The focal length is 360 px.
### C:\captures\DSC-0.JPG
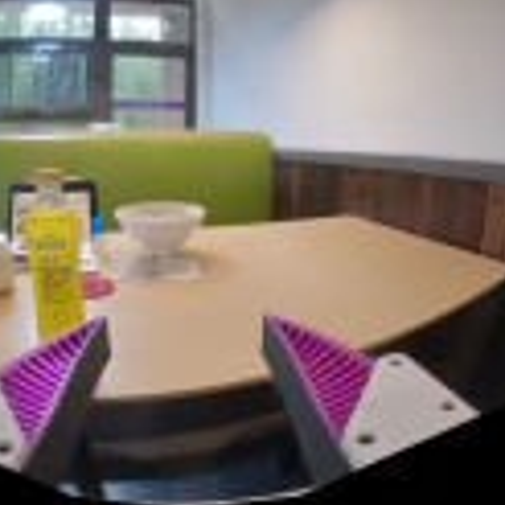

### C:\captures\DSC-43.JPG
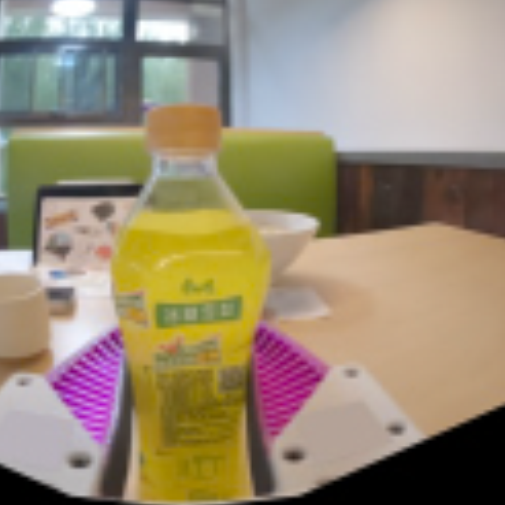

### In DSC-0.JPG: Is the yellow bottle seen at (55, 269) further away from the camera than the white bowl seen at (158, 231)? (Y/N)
N

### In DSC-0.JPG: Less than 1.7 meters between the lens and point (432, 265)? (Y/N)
Y

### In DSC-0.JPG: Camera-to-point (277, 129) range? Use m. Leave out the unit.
2.181

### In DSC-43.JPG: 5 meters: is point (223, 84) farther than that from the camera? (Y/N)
N

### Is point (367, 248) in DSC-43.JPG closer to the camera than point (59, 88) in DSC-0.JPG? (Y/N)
Y

